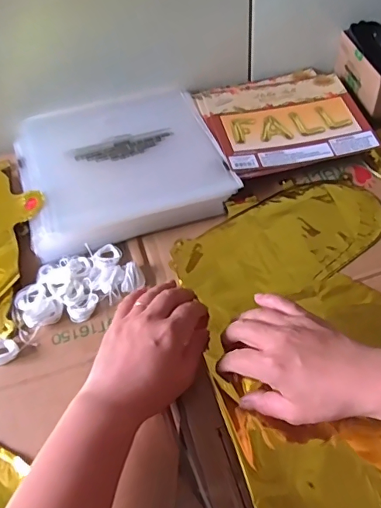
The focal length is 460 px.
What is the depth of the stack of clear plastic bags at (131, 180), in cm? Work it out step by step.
Edges: (31, 244), (243, 184)
Real size ≈ 25.9 cm
Size in the image = √((243 − 31)² + (244 − 184)²) = 220 px
Distance = focal length × real size / size in the image = 460 × 25.9 / 220 = 54.2 cm
